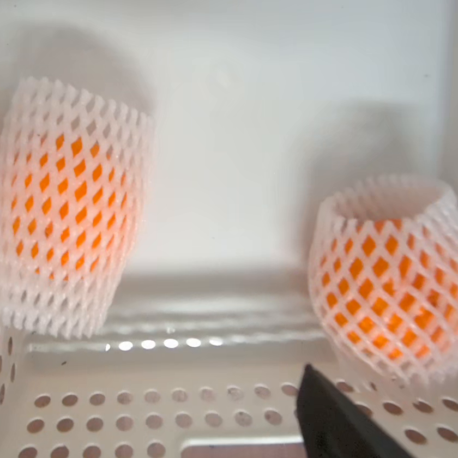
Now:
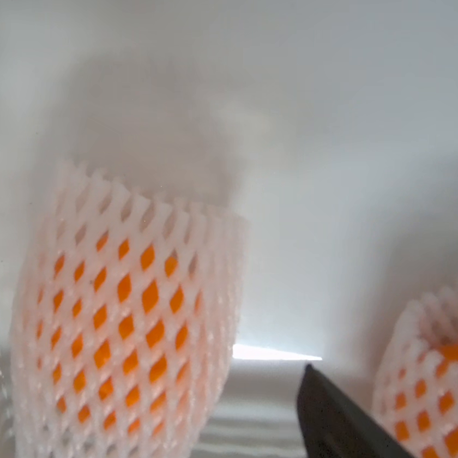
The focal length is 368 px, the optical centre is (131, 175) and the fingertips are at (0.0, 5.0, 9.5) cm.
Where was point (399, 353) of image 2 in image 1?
[320, 231]
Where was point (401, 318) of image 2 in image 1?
[320, 208]
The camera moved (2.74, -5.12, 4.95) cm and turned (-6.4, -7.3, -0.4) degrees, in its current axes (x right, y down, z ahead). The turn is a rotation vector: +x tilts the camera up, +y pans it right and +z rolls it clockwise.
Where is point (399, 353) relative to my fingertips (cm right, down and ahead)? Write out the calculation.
Same point in image 1: (320, 231)
Lens distortion: small
Without the rotation = (320, 231) rotated by (6.4, 7.3, 0.4) degrees = (381, 194)
Parallax in y = 194 - 353 = -159 px
Pixels from centre = 194 - 175 = 19 px
Depth = (focal length * move down - pixels from centre * move ahead) / parallax = (368 * (-5.12) - 19 * 4.95) / (-159) = (-1884.16 - 94.05) / (-159) = -1978.21 / (-159) = 12.4 cm
Right of the camera: about 9.1 cm
Down from the camera: about 5.6 cm
From the fingertips = (right, down, depth) - fingertips = (9.1, 5.6, 12.4) - (0.0, 5.0, 9.5) = (9.1, 0.6, 2.9) cm
Would the fingertips close on that exact spot? no
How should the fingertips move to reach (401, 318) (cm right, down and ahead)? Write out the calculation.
Same point in image 1: (320, 208)
Lens distortion: small
Without the rotation = (320, 208) rotated by (6.4, 7.3, 0.4) degrees = (383, 169)
Parallax in y = 169 - 318 = -149 px
Pixels from centre = 169 - 175 = -6 px
Depth = (focal length * move down - pixels from centre * move ahead) / parallax = (368 * (-5.12) - (-6) * 4.95) / (-149) = (-1884.16 - (-29.7)) / (-149) = -1854.46 / (-149) = 12.4 cm
Right of the camera: about 9.2 cm
Down from the camera: about 4.5 cm
From the fingertips = (right, down, depth) - fingertips = (9.2, 4.5, 12.4) - (0.0, 5.0, 9.5) = (9.2, -0.5, 2.9) cm
Would the fingertips close on that exact spot? no
